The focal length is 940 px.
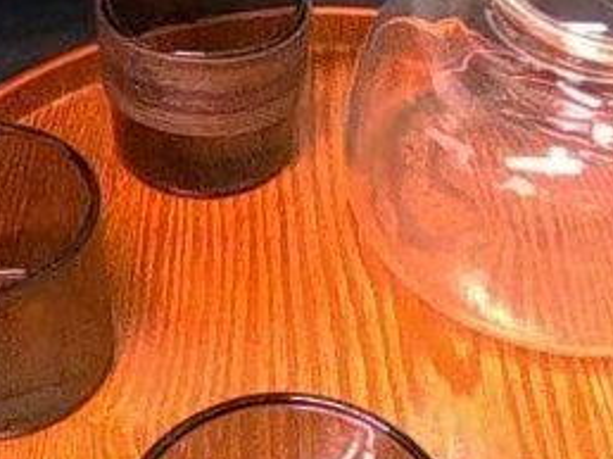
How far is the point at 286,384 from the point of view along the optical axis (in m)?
0.270

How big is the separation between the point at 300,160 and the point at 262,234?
42 millimetres

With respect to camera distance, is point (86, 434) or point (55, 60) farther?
point (55, 60)

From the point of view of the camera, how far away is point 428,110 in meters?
0.266

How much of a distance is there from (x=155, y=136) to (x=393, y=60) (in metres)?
0.082

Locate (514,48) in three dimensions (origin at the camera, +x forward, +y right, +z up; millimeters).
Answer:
(256, 55, 48)

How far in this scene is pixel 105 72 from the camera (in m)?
0.308

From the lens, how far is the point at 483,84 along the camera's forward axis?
0.259 metres

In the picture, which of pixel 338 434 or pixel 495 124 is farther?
pixel 495 124

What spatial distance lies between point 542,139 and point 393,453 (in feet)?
0.338

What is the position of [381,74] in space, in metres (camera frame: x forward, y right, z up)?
(0.282, 0.022, 0.045)

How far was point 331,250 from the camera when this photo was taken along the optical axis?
31.1 cm

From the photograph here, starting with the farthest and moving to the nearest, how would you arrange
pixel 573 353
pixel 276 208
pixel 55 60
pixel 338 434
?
pixel 55 60
pixel 276 208
pixel 573 353
pixel 338 434

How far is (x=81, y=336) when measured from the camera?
24.4cm

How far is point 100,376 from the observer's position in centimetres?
26.3

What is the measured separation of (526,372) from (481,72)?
8.9cm

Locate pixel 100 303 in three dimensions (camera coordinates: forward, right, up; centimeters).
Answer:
(25.0, -5.6, -2.0)

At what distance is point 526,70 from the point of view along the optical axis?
0.253 meters

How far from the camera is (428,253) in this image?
272mm

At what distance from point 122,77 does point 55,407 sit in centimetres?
10.9

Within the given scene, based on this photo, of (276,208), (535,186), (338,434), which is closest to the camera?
(338,434)

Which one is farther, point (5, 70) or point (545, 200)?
point (5, 70)

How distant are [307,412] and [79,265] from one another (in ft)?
0.248
